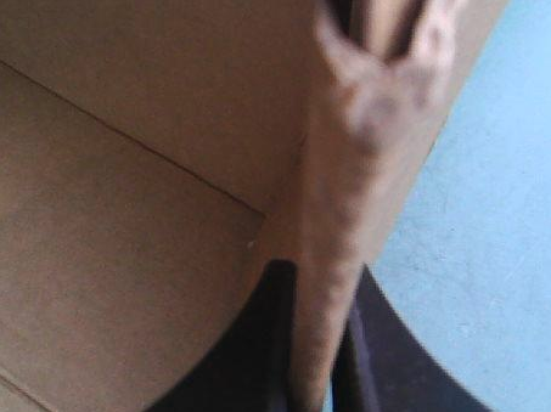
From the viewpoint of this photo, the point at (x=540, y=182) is 258 mm away.
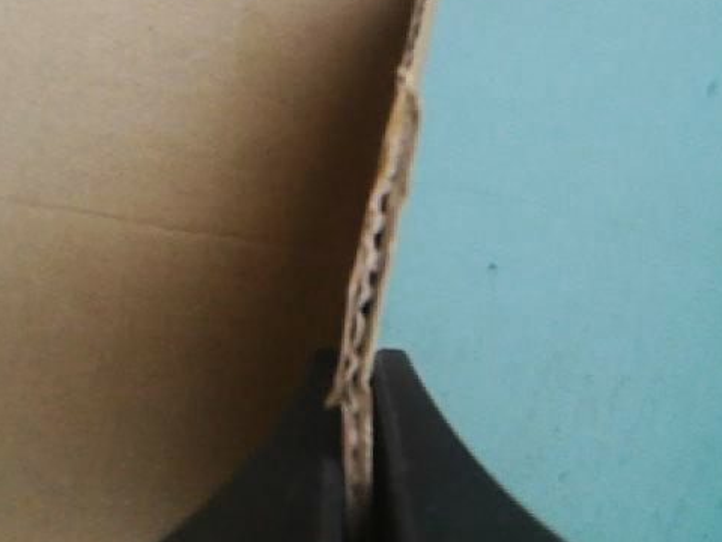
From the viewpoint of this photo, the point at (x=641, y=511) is 224 mm away.
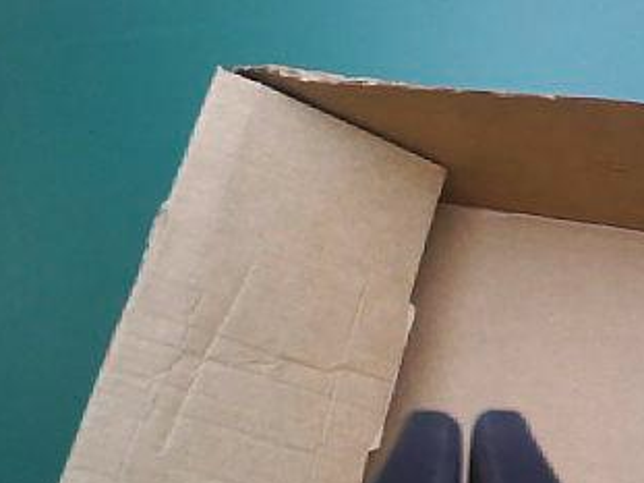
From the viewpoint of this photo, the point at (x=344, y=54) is 516 mm away.
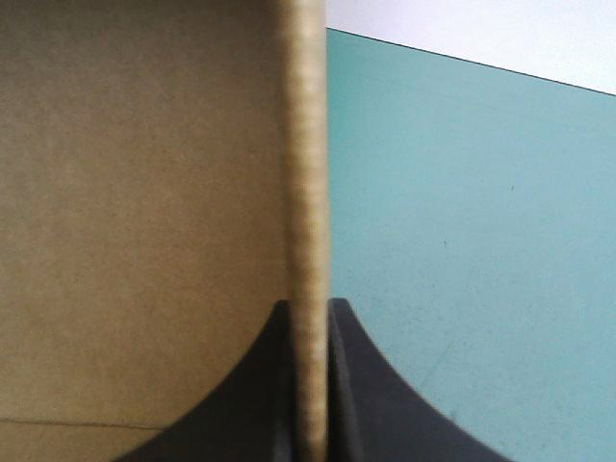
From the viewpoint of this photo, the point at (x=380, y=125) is 497 mm away.
